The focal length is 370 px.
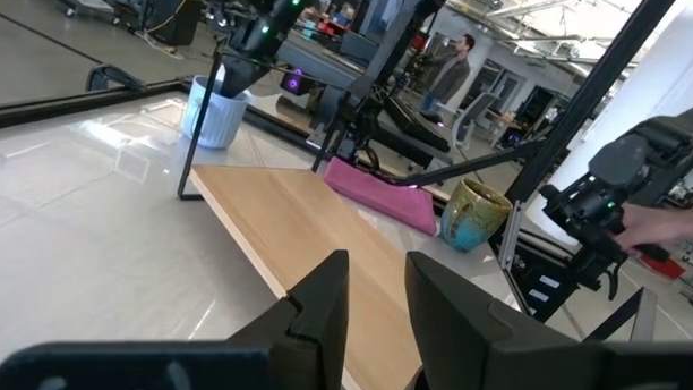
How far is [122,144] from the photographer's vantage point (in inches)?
19.41

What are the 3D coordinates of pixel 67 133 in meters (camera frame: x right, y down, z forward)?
(-0.351, -0.078, 0.456)

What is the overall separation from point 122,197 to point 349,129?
0.442 m

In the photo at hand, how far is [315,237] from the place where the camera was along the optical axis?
40.9 cm

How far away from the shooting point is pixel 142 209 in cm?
40.0

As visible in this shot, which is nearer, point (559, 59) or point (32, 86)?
point (32, 86)

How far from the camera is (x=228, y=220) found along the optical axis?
368 millimetres

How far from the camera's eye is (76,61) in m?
2.796

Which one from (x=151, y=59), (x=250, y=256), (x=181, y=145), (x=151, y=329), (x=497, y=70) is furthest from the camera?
(x=497, y=70)

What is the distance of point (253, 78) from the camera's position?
56.7 centimetres

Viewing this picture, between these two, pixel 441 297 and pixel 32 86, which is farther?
pixel 32 86

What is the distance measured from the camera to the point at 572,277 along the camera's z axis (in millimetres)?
955

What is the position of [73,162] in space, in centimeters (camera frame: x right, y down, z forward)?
(-31.4, -3.7, 41.6)

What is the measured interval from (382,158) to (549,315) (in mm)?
639

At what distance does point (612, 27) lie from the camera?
394.0 centimetres

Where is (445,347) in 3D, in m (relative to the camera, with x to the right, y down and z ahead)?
(0.020, 0.031, 0.074)

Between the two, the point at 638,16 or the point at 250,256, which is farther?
the point at 638,16

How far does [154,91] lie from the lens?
678 millimetres

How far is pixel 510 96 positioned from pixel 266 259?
4426 millimetres

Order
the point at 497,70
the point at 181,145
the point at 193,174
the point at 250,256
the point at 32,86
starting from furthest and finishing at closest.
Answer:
the point at 497,70
the point at 32,86
the point at 181,145
the point at 193,174
the point at 250,256

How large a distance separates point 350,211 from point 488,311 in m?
0.438

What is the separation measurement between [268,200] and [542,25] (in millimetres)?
4840

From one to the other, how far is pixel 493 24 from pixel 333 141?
4364mm
